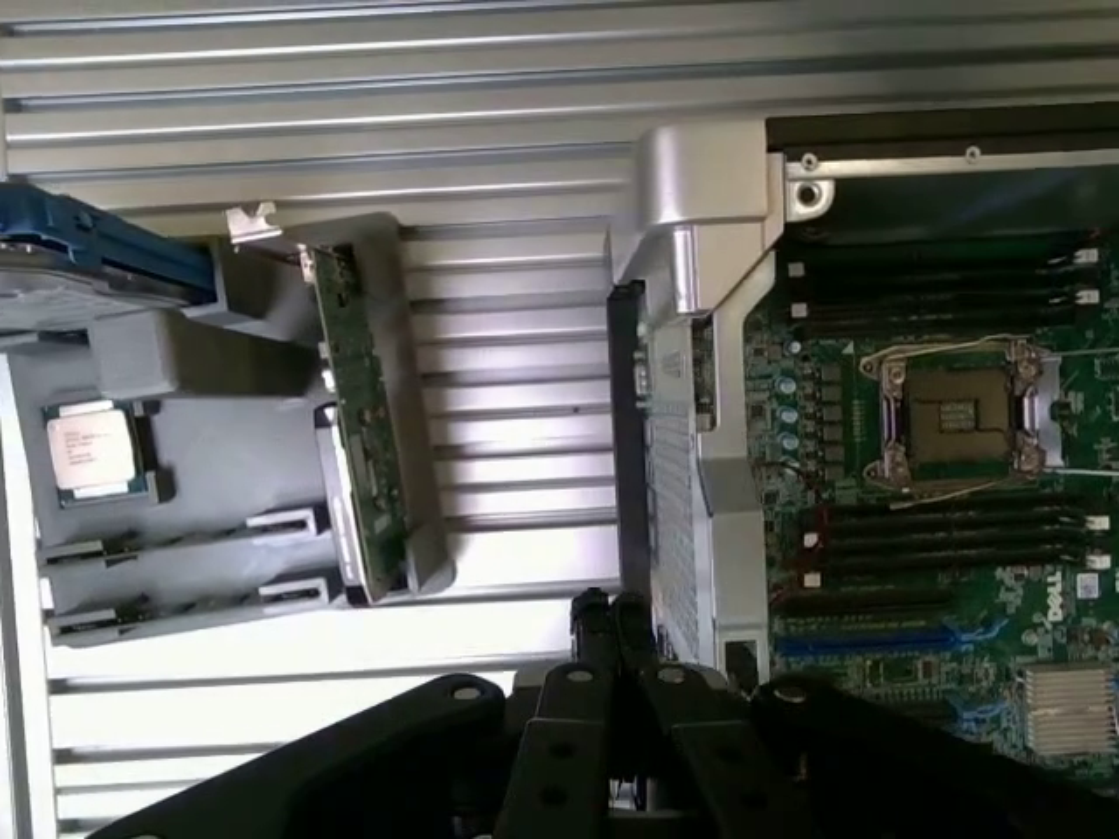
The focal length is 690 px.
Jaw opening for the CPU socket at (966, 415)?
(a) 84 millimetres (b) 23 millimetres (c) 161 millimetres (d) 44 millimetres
a
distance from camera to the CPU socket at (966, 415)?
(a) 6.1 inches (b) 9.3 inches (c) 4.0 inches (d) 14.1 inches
d
